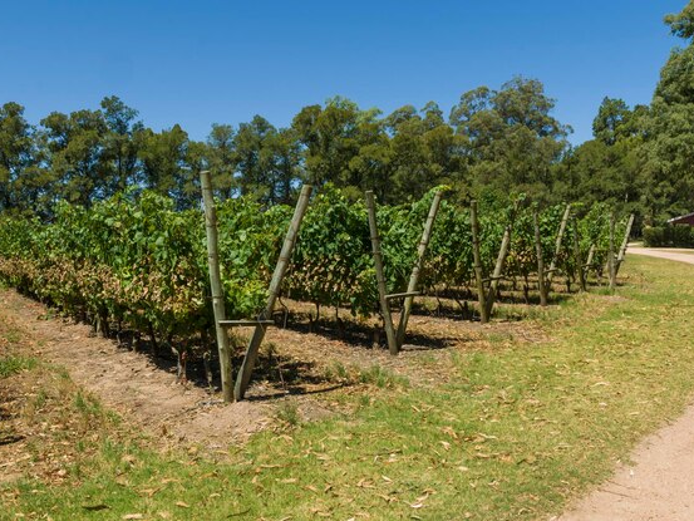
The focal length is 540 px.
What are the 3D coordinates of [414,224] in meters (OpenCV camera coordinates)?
(1.34, -0.72, 10.73)

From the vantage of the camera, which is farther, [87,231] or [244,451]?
[87,231]

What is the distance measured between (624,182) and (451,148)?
17.3m

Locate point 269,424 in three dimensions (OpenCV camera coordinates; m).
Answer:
(-0.78, 1.64, 5.39)

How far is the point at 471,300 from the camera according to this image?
14.7 metres

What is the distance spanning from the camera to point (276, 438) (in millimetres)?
5058

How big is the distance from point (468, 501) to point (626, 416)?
2.67 meters

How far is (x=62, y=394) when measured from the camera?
654 cm

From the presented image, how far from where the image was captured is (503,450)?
15.8ft

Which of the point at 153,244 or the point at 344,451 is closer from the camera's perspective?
the point at 344,451

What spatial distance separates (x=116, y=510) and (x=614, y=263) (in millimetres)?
16392

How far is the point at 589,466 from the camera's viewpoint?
4495 mm

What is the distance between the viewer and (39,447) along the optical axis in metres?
5.04

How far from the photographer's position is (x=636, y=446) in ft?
16.2

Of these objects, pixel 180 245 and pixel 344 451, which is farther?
pixel 180 245

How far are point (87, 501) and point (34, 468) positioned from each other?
94cm

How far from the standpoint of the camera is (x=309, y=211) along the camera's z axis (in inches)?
397

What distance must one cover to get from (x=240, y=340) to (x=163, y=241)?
2880 mm

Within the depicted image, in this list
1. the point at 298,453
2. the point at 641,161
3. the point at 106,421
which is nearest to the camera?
the point at 298,453

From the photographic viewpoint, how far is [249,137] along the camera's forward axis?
179 ft

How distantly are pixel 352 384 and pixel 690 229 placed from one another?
154 ft

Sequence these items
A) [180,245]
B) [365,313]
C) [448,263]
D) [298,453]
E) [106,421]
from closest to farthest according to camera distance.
1. [298,453]
2. [106,421]
3. [180,245]
4. [365,313]
5. [448,263]

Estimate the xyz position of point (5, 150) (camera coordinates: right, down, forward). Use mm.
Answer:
(-35252, -11407, 55332)
